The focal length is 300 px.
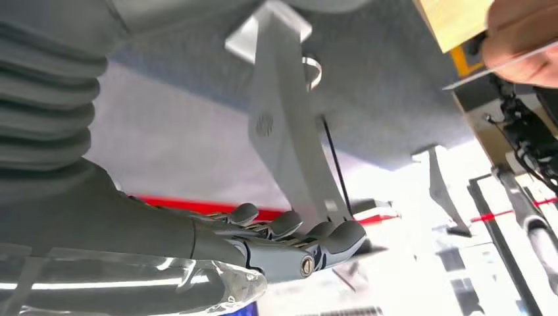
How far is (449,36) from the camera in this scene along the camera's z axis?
17.78 inches

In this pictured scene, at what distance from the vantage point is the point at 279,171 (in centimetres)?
115.6

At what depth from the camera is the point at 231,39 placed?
1309 mm

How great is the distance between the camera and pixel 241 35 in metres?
1.297

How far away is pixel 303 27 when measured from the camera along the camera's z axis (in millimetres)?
1314
